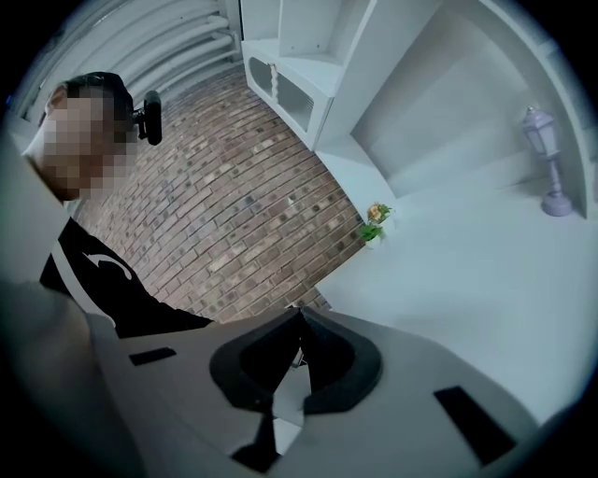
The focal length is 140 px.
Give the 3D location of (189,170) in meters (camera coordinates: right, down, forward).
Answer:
(-0.630, -0.386, 0.640)

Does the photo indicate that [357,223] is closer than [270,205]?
No

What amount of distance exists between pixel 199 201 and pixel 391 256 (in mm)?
889

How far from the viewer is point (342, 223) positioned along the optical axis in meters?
0.744

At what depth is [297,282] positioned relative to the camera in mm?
698

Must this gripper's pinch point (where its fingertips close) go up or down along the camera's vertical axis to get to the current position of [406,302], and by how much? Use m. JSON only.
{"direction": "down", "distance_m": 0.071}

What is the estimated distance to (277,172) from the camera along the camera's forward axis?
27.89 inches

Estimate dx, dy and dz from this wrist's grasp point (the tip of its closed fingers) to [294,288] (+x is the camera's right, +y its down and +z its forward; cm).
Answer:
(-1.9, 20.1, 58.8)

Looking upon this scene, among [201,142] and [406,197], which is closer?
[406,197]

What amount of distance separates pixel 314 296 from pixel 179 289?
734 millimetres

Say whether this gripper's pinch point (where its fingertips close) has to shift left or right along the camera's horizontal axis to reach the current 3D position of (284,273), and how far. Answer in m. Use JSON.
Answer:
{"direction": "left", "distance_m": 0.069}

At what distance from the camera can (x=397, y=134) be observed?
451 millimetres

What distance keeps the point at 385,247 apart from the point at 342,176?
0.364 m

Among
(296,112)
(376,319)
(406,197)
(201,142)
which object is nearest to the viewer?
(376,319)

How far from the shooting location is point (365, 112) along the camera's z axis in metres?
0.486

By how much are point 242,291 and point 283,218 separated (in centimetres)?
42.3

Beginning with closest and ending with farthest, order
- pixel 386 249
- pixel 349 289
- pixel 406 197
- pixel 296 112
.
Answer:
1. pixel 349 289
2. pixel 386 249
3. pixel 296 112
4. pixel 406 197

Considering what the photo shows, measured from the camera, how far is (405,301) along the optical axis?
224mm

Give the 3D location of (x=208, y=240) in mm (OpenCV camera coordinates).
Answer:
(-461, 13, 646)

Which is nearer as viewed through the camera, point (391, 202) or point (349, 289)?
point (349, 289)

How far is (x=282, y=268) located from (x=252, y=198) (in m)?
0.385

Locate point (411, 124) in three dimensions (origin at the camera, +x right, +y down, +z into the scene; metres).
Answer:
(0.432, -0.439, 0.371)

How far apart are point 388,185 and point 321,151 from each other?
38.1 cm

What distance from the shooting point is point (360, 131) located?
585 mm

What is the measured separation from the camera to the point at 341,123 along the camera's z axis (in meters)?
0.496

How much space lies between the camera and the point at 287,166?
717mm

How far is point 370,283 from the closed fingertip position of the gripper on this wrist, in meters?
0.330
